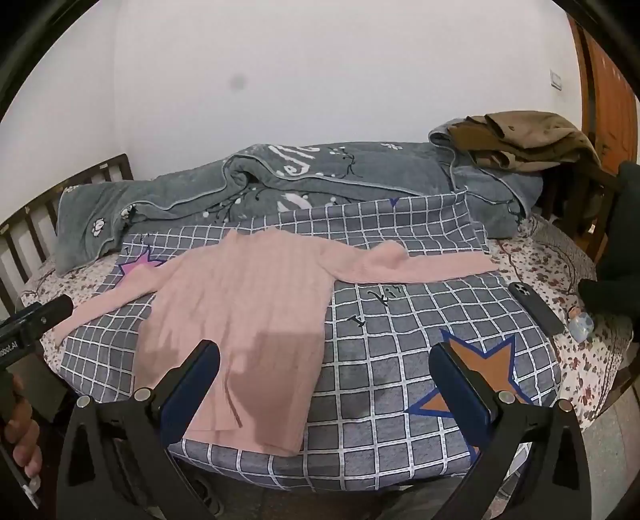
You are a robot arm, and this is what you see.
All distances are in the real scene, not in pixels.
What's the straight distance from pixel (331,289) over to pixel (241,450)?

About 11.6 in.

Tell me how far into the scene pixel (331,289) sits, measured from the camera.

It's roughly 16.9 in from the lens.

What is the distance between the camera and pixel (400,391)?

Approximately 10.6 in.

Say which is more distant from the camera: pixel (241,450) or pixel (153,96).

pixel (153,96)

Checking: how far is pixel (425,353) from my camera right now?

Somewhere near 11.5 in.

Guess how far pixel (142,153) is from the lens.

That's 36.3 in.

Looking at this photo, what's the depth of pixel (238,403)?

Roughly 10.3 in from the viewpoint.

